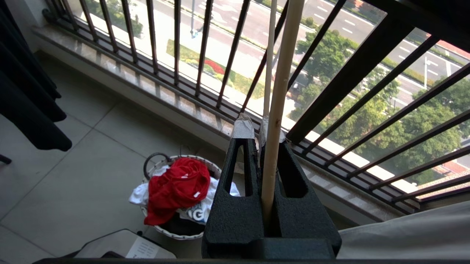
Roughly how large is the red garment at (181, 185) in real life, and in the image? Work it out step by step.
Real size ≈ 28.7 cm
Opposite edges: (147, 209), (207, 167)
Size in the image = √((207 − 147)² + (209 − 167)²) = 73 px
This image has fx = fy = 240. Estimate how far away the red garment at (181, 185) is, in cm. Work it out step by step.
Depth = focal length × real size / size in the image = 240 × 28.7 / 73 = 94.4 cm
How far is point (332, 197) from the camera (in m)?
1.23
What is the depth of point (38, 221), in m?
1.13
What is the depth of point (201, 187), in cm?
97.6
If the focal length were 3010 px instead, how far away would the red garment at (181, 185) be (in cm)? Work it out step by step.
Depth = focal length × real size / size in the image = 3010 × 28.7 / 73 = 1183.4 cm
